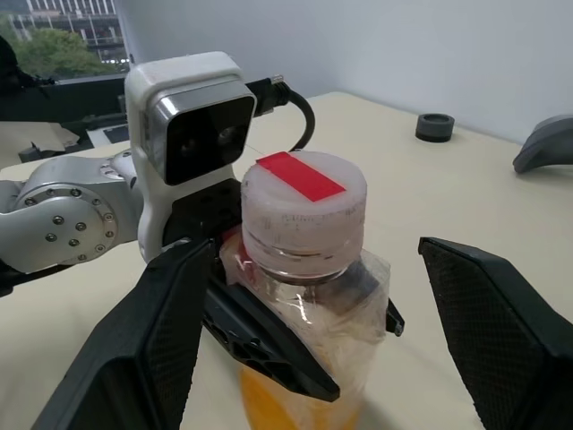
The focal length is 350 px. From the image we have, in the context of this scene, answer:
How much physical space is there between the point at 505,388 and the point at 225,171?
0.15 m

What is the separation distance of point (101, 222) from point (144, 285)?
5.98 inches

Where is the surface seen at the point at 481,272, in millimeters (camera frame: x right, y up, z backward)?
(43, -11, -75)

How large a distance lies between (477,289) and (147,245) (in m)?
0.15

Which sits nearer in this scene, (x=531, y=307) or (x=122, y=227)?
(x=531, y=307)

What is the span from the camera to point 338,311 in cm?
10.9

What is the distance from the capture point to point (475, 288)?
7.6cm

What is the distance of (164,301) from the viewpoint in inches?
2.63

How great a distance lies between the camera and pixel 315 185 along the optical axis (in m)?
0.10

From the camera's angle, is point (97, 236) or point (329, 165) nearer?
point (329, 165)

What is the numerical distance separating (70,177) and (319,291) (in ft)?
0.53

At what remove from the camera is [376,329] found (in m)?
0.12

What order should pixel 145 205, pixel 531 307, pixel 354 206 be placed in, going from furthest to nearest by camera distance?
pixel 145 205 > pixel 354 206 > pixel 531 307

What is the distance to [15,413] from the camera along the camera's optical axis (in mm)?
237

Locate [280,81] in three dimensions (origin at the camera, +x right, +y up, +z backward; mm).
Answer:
(0, 72, -183)

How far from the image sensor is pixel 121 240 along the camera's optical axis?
0.719 ft

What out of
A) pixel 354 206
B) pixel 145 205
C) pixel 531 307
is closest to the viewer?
pixel 531 307

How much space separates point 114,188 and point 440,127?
589mm

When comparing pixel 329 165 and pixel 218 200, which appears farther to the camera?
pixel 218 200

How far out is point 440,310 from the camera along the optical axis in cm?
9.2

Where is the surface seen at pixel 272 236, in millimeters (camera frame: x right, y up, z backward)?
(-2, -5, -99)

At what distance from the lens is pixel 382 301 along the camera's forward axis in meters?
0.12

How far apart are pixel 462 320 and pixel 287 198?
0.170ft
